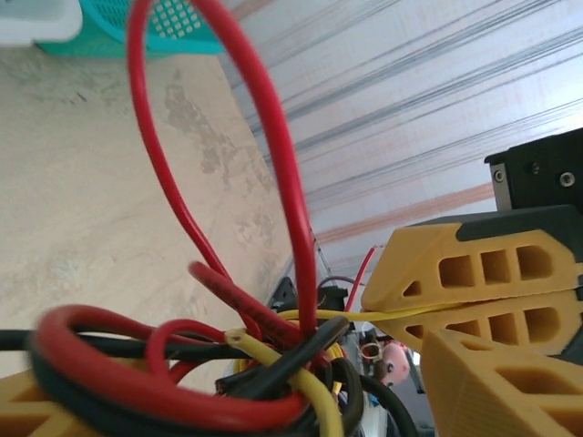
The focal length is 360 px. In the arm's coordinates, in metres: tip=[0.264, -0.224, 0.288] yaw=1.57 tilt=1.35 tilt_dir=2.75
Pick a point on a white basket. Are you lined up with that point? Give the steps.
White basket: at (29, 22)
Where the gripper would land if lowered vertically: (290, 345)
Error right in the image ≈ -0.081 m
Error up in the image ≈ 0.220 m
Image right, in the arm's axes = (cos(yaw), sin(yaw)) = (cos(1.57), sin(1.57)) = (0.001, 1.000)
Image up, in the arm's axes = (-sin(yaw), cos(yaw)) = (-1.000, 0.001)
Move = error right × image right + error up × image up = -0.081 × (0.001, 1.000) + 0.220 × (-1.000, 0.001) = (-0.220, -0.081) m
Goal = tip + move = (0.264, -0.224) + (-0.220, -0.081) = (0.044, -0.305) m
Distance to move = √((-0.220)² + (-0.081)²) = 0.234 m
Lined up (within 0.02 m)? 0.234 ≥ 0.02, so no
